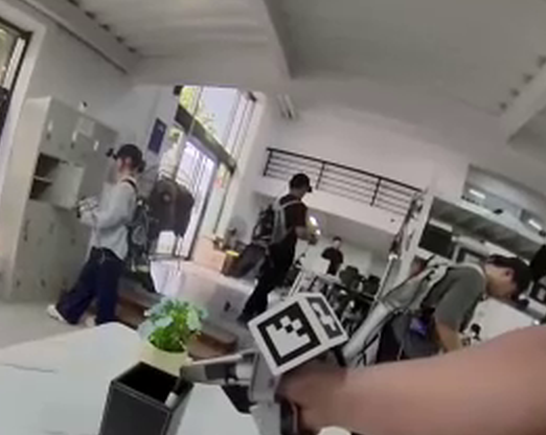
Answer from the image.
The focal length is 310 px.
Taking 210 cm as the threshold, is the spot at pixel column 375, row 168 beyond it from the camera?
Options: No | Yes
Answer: Yes
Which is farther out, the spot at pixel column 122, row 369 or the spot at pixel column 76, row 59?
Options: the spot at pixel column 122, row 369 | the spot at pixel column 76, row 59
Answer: the spot at pixel column 76, row 59
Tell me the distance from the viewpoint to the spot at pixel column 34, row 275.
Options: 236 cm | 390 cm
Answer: 236 cm
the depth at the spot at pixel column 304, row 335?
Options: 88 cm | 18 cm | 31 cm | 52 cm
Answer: 31 cm
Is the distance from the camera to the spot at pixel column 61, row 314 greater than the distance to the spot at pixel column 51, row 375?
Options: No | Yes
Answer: Yes
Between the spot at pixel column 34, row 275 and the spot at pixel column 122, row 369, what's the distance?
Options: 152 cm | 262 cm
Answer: 262 cm
